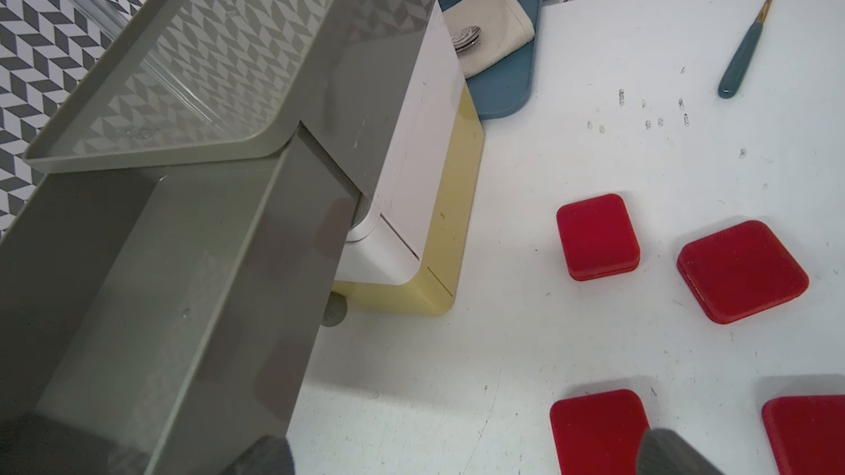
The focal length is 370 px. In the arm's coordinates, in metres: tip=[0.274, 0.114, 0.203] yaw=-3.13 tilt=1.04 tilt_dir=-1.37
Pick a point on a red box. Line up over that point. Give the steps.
Red box: at (601, 248)
Going straight down, the gripper lands at: (532, 468)
Gap right in the picture ≈ 0.071 m
Gap up in the picture ≈ 0.137 m
Picture right, in the arm's axes = (cos(yaw), sin(yaw)) = (cos(-3.13), sin(-3.13)) = (-1.000, -0.012)
Picture up, in the arm's axes = (-sin(yaw), cos(yaw)) = (0.012, -1.000)
Move = gap right * picture right + gap up * picture up = 0.071 * (-1.000, -0.012) + 0.137 * (0.012, -1.000) = (-0.069, -0.138) m
Goal = tip + move = (0.274, 0.114) + (-0.069, -0.138) = (0.205, -0.024) m
Distance to move = sqrt((-0.069)^2 + (-0.138)^2) = 0.154 m
Lined up to begin with (within 0.02 m)? 0.154 >= 0.02, so no
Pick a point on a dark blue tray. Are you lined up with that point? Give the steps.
Dark blue tray: at (500, 89)
Going straight down, the gripper lands at: (532, 468)
Gap right in the picture ≈ 0.007 m, after correcting for the viewing angle (in raw pixels, the point is left of the landing spot)
Gap up in the picture ≈ 0.345 m
Picture right, in the arm's axes = (cos(yaw), sin(yaw)) = (cos(-3.13), sin(-3.13)) = (-1.000, -0.012)
Picture up, in the arm's axes = (-sin(yaw), cos(yaw)) = (0.012, -1.000)
Move = gap right * picture right + gap up * picture up = 0.007 * (-1.000, -0.012) + 0.345 * (0.012, -1.000) = (-0.003, -0.345) m
Goal = tip + move = (0.274, 0.114) + (-0.003, -0.345) = (0.271, -0.231) m
Distance to move = sqrt((-0.003)^2 + (-0.345)^2) = 0.345 m
Lined up (within 0.02 m)? 0.345 >= 0.02, so no
